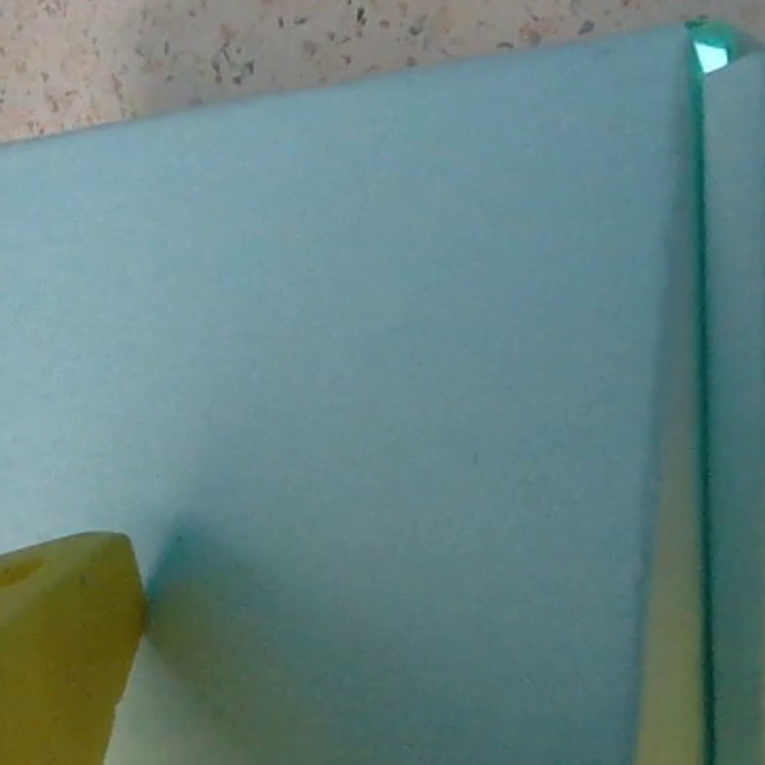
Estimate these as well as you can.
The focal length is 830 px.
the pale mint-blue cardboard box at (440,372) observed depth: 86 mm
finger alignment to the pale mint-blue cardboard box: 8 mm to the left / 24 mm up
